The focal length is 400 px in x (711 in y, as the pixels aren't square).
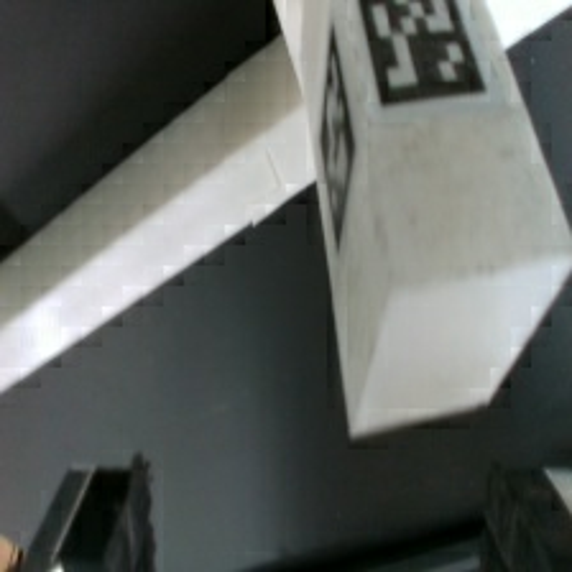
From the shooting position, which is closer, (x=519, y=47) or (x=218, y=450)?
(x=519, y=47)

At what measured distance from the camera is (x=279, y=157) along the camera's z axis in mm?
149

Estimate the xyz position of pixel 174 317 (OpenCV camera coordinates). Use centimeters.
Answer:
(-6.8, 1.2, 23.8)

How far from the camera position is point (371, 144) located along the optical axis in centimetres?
6.6

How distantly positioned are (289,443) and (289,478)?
0.037 m

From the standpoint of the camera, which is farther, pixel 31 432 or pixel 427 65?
pixel 31 432

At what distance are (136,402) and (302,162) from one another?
184 millimetres

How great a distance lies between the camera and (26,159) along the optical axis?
0.599 feet

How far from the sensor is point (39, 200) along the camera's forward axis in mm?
193

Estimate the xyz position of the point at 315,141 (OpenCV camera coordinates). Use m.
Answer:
(0.007, -0.020, 0.104)

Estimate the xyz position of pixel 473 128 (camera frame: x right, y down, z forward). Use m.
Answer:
(0.031, -0.014, 0.068)

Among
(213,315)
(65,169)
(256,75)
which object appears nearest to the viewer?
(256,75)

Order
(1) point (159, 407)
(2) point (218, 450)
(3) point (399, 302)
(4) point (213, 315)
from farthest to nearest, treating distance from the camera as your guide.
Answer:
(2) point (218, 450), (1) point (159, 407), (4) point (213, 315), (3) point (399, 302)

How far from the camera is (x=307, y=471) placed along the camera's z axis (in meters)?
0.337

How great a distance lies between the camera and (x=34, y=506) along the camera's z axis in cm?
34.7

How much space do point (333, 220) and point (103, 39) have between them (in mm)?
117

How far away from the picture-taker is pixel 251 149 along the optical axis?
0.482ft

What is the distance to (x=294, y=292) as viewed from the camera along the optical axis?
23.0 centimetres

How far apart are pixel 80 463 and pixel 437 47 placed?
322 mm

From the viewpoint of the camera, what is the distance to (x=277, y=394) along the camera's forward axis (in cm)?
28.0

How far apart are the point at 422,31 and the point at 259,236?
140mm

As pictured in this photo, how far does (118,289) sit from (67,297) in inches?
0.91

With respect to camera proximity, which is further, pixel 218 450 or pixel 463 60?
pixel 218 450
